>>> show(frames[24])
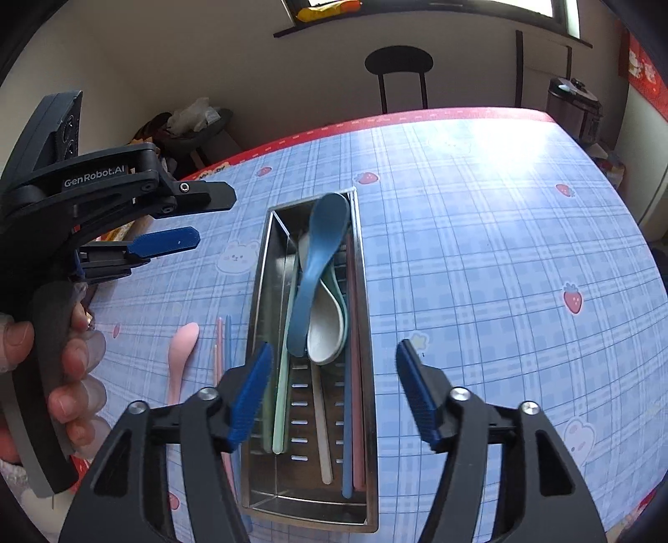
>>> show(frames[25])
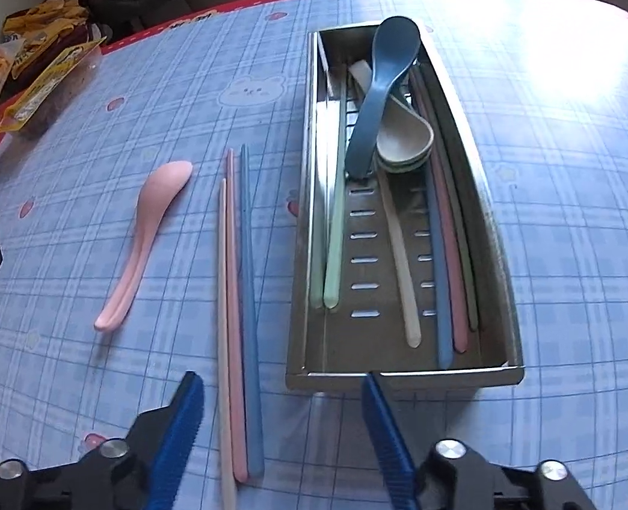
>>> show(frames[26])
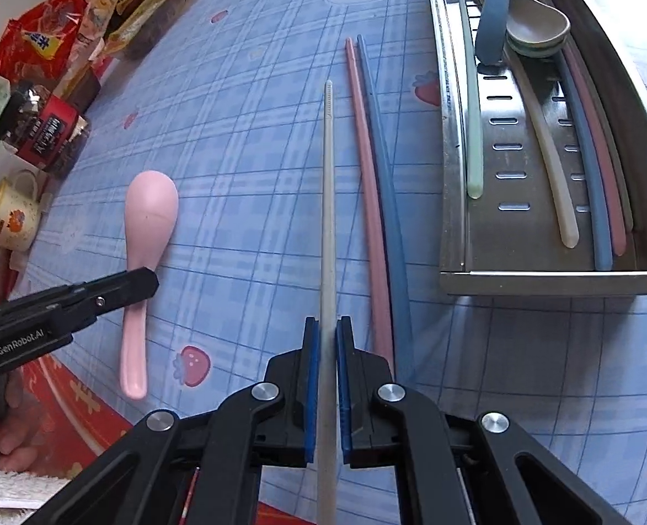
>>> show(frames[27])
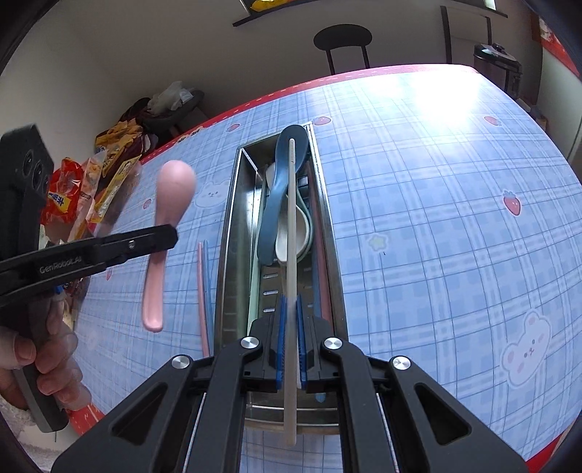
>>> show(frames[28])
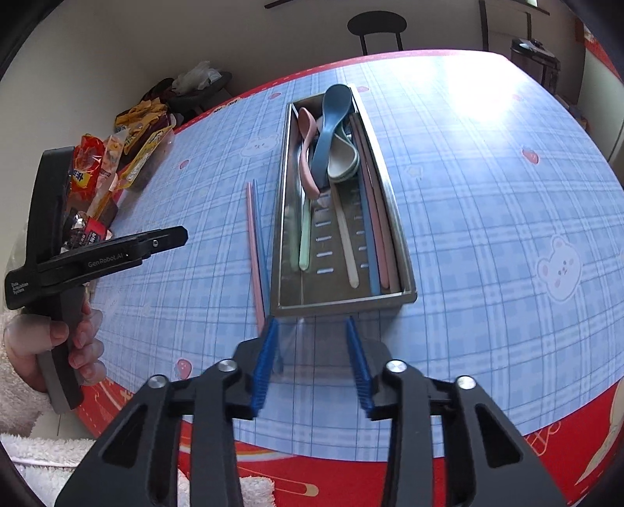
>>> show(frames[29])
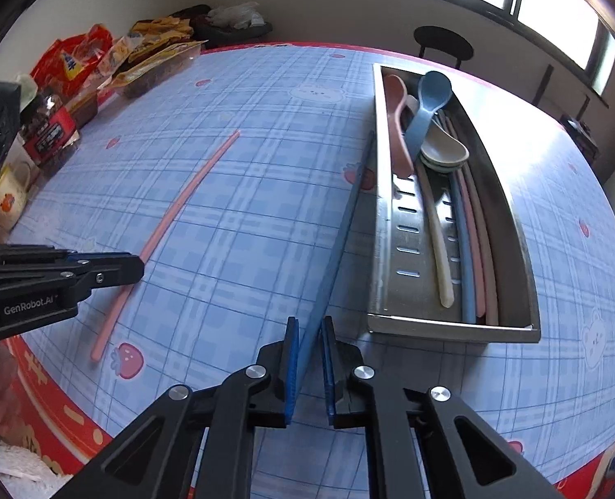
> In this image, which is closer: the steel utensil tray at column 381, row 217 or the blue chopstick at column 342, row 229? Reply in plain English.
Measured from the camera, the closer of the steel utensil tray at column 381, row 217 and the blue chopstick at column 342, row 229 is the steel utensil tray.
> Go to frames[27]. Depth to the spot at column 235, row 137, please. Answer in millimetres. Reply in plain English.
Measured from the camera, the spot at column 235, row 137 is 355 millimeters away.
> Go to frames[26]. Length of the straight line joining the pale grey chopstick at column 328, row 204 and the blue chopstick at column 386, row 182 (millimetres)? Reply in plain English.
The estimated distance from the blue chopstick at column 386, row 182 to the pale grey chopstick at column 328, row 204 is 31 millimeters.
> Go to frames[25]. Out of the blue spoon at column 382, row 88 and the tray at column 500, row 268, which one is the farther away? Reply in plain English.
Looking at the blue spoon at column 382, row 88 and the tray at column 500, row 268, the one further back is the blue spoon.
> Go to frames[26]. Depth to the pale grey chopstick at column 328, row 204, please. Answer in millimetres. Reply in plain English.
The distance between the lens and the pale grey chopstick at column 328, row 204 is 153 millimeters.
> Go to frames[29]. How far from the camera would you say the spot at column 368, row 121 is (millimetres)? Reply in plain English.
The distance between the lens and the spot at column 368, row 121 is 224 millimeters.
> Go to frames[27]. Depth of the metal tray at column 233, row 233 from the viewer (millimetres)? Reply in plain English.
The metal tray at column 233, row 233 has a depth from the camera of 201 millimeters.
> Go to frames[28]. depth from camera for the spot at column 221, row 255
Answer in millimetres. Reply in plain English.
The image puts the spot at column 221, row 255 at a depth of 258 millimeters.
